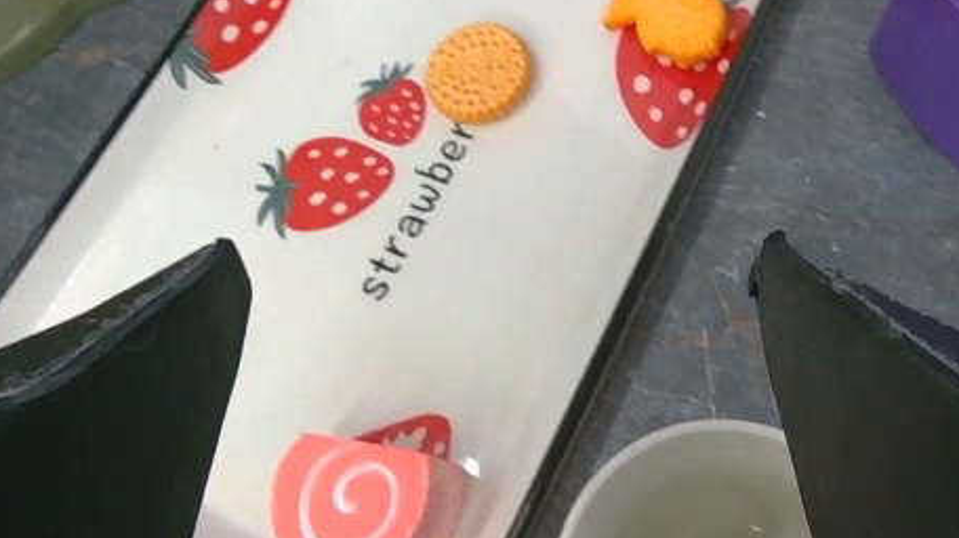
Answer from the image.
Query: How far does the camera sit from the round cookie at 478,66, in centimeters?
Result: 39.7 cm
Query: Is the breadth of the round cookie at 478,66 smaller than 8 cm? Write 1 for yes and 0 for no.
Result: 1
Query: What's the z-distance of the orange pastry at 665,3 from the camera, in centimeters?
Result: 37.9 cm
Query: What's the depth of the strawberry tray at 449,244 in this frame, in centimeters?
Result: 37.4 cm
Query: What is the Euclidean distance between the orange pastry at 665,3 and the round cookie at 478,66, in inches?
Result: 3.3 in
